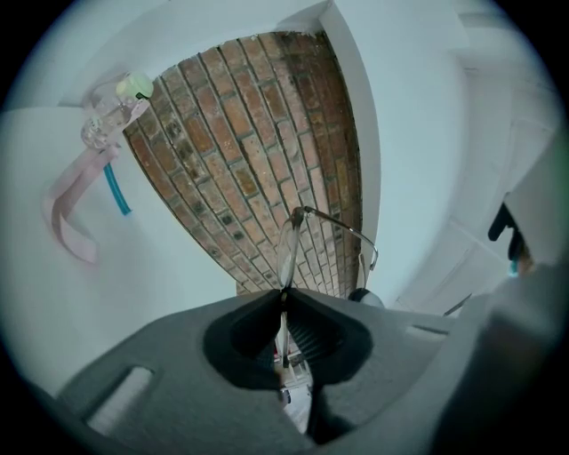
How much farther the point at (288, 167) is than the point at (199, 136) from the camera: 5.1 inches.
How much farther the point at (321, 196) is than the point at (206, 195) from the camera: 5.6 inches.
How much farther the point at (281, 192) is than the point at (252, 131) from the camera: 4.9 inches.
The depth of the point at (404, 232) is 23.6 inches.
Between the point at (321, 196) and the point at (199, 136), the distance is 18.2 inches.
